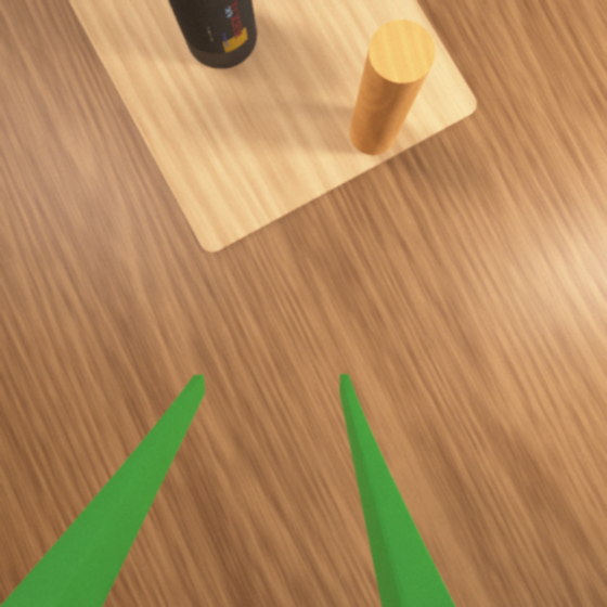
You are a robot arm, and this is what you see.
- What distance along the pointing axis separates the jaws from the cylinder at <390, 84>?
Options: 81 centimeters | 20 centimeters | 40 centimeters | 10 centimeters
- 10 centimeters
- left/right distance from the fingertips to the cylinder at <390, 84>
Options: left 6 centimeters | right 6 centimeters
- right 6 centimeters
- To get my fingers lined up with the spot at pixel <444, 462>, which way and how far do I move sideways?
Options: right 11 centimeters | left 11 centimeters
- right 11 centimeters
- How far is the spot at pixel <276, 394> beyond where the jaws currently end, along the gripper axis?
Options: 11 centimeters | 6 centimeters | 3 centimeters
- 11 centimeters
